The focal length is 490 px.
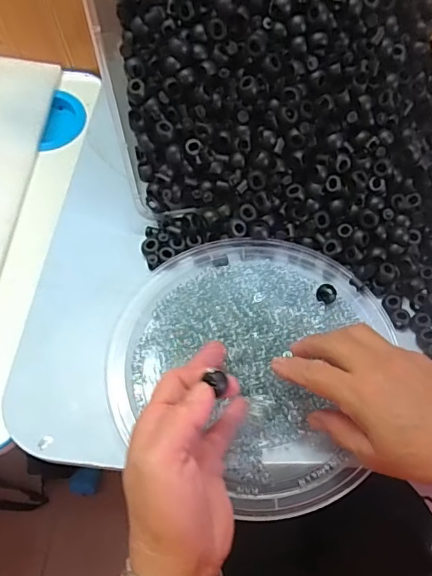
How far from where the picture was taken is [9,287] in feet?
1.740

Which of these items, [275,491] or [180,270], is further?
[180,270]

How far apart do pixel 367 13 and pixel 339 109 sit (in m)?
0.077

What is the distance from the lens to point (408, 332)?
0.418 metres

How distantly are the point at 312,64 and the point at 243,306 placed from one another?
0.211m

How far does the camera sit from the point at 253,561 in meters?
0.481

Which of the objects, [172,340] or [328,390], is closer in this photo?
[328,390]

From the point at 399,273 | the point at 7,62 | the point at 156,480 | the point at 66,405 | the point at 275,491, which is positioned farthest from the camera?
the point at 7,62

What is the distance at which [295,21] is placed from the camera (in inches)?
17.48

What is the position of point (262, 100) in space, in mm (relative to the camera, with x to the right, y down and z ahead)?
(43, -155, 452)

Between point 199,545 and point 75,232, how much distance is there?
31.7 cm

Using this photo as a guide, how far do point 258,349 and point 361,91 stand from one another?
0.235 metres

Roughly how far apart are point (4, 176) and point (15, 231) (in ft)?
0.233

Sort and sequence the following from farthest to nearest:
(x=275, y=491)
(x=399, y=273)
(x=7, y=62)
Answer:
(x=7, y=62)
(x=399, y=273)
(x=275, y=491)

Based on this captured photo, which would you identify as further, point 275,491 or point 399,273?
point 399,273

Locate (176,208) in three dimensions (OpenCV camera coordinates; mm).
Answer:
(-33, -69, 480)

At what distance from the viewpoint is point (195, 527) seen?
24.5 centimetres

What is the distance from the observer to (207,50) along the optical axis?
45.5 cm

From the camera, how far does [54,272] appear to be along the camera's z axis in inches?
17.70

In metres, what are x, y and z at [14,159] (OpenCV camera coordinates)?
(-0.221, -0.135, 0.610)

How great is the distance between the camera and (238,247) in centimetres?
46.0

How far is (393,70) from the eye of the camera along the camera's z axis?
18.03 inches

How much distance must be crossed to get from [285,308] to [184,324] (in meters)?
0.087
